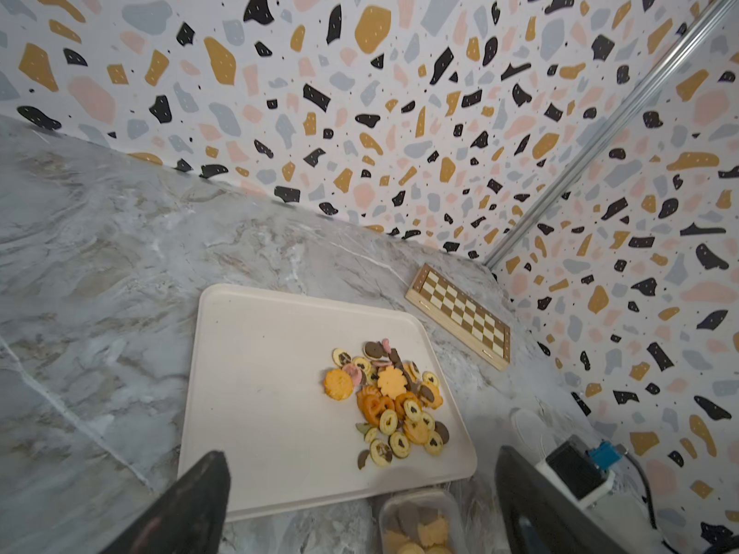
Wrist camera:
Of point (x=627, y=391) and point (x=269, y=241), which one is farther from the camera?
point (x=627, y=391)
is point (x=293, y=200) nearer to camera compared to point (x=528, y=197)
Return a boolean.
true
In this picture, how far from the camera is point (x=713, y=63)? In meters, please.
roughly 0.654 meters
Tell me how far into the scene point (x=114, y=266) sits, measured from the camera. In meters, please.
roughly 0.376 meters
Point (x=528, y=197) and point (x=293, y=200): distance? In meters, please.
roughly 0.643 meters
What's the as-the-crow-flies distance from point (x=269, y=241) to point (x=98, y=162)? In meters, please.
roughly 0.271 meters
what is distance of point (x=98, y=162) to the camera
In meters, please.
roughly 0.471 meters
